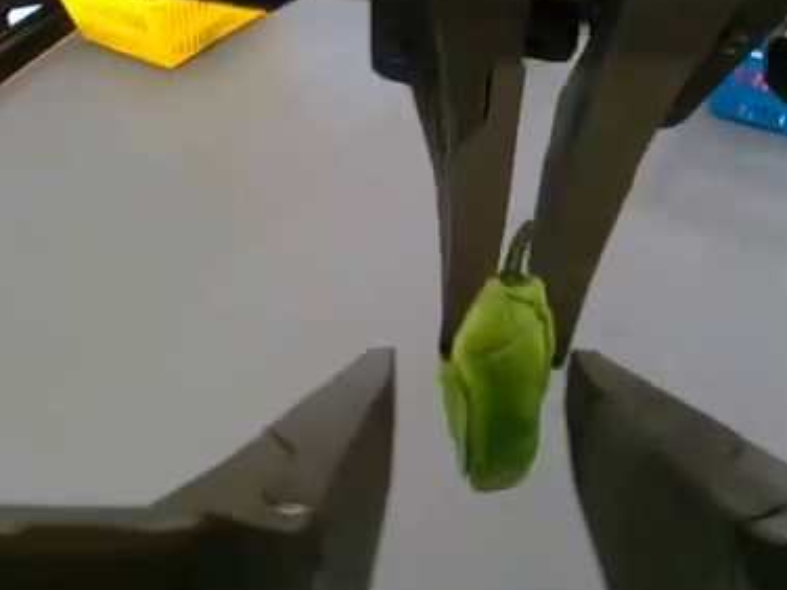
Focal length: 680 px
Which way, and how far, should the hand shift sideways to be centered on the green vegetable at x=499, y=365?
right by 0.4 centimeters
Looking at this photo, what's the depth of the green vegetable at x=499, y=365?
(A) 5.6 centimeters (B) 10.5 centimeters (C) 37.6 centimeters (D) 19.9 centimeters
(B) 10.5 centimeters
